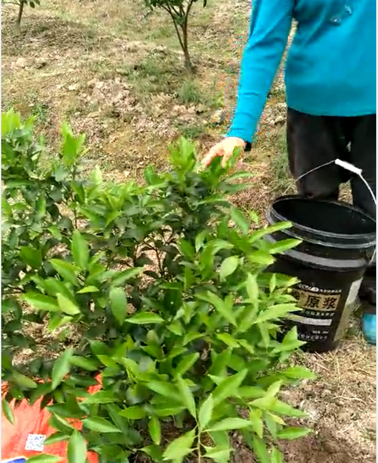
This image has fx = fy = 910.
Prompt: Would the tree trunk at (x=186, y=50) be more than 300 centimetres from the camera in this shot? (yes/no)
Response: yes

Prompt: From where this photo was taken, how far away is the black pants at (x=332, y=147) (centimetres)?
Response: 266.5 centimetres, roughly.

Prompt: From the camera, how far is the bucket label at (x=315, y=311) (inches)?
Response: That's 101.4 inches.

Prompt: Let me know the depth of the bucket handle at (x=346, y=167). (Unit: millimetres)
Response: Roughly 2482 millimetres from the viewpoint.

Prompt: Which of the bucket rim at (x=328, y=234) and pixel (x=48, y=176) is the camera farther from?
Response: My answer is the bucket rim at (x=328, y=234).

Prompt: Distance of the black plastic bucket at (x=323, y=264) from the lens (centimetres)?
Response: I'd estimate 245.7 centimetres.

